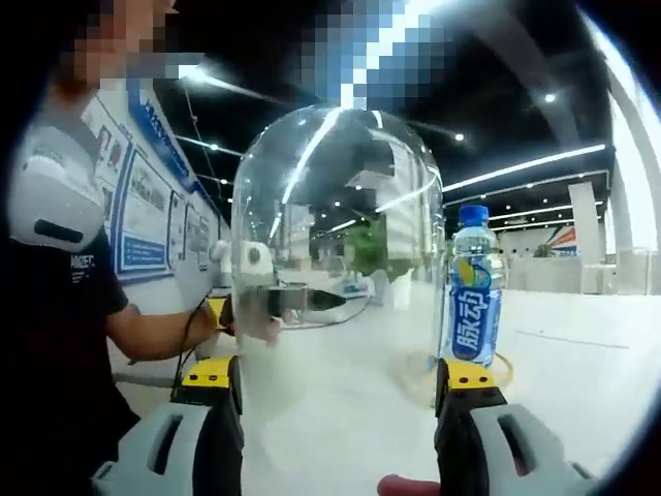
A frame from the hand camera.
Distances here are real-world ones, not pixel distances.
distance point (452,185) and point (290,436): Around 16.1 feet.
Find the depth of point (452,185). Somewhere near 13.3 feet.
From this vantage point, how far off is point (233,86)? Its depth is about 5.8 feet.
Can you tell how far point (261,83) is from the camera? About 6.0 feet from the camera.
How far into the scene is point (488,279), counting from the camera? Depth: 0.7 feet.
